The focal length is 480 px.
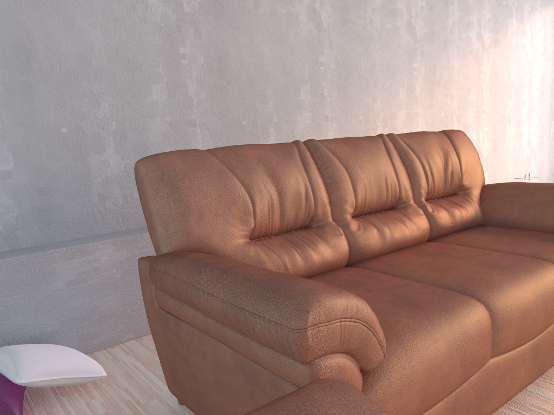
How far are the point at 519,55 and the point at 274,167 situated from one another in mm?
4225

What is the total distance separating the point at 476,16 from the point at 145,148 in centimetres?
345

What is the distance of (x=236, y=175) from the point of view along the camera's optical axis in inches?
69.6

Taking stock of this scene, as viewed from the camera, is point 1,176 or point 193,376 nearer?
point 193,376

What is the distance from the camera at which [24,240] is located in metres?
2.25

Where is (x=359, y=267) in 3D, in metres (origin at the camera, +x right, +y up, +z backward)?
(0.34, -0.24, -1.96)

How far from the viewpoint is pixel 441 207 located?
95.0 inches

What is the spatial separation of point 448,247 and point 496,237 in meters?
0.30

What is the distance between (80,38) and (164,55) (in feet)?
1.42

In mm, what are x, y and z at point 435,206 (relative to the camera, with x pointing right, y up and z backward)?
(787, 4, -2386)

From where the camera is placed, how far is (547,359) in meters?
1.80

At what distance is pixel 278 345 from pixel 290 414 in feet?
1.29

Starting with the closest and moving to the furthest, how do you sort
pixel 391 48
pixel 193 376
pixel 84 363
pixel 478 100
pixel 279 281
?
pixel 279 281, pixel 193 376, pixel 84 363, pixel 391 48, pixel 478 100

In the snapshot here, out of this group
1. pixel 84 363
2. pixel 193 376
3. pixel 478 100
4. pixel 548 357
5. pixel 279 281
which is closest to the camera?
pixel 279 281

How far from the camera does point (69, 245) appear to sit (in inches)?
88.1

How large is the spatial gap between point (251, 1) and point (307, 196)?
1569 mm

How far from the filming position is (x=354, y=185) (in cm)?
209

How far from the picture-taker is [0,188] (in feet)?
7.11

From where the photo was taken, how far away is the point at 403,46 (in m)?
3.81

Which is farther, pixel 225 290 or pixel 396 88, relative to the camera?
pixel 396 88

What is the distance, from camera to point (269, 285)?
1.13 m

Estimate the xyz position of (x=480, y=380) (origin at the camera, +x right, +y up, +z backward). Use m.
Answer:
(0.64, -0.54, -1.50)

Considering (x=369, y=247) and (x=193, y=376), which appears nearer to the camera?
(x=193, y=376)
